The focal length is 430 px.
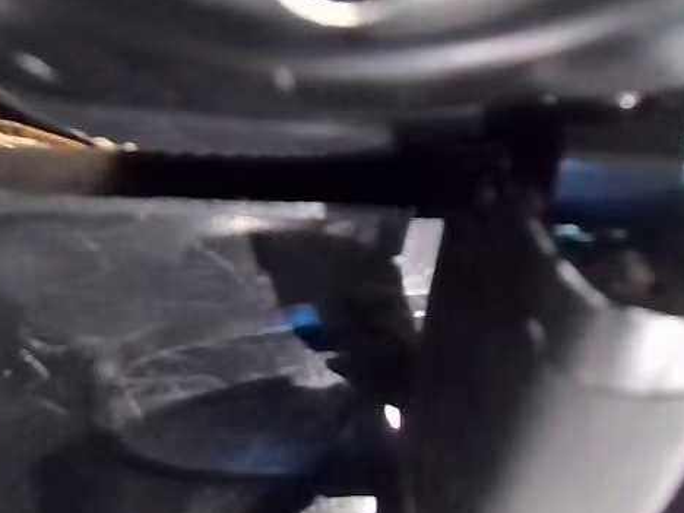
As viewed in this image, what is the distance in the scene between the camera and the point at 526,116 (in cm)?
4.6

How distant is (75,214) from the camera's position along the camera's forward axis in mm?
69

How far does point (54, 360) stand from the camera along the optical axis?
9.8 centimetres

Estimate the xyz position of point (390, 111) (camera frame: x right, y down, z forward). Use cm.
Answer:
(0.5, -1.5, 4.5)

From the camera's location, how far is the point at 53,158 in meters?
0.066

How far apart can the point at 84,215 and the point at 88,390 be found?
56 mm

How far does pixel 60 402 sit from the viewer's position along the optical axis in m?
0.103

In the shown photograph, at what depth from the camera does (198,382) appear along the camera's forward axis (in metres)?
0.106

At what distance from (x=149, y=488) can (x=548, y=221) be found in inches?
4.40

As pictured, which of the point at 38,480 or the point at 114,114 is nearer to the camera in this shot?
the point at 114,114

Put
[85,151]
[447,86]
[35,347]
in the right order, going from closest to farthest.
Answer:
[447,86] < [85,151] < [35,347]

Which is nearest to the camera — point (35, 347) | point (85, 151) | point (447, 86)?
point (447, 86)

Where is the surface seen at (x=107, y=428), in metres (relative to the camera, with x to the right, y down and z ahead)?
(-0.058, 0.042, 0.109)

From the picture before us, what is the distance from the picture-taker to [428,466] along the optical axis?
0.201ft

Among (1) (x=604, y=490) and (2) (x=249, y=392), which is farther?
(2) (x=249, y=392)

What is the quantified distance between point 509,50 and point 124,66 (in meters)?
0.038

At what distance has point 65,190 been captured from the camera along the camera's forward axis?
6.7cm

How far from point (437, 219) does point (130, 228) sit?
49mm

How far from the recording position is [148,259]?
0.075m

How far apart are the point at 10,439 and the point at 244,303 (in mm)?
64

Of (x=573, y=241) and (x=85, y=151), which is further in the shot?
(x=85, y=151)

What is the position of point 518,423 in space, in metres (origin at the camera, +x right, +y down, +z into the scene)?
(0.019, 0.018, 0.047)
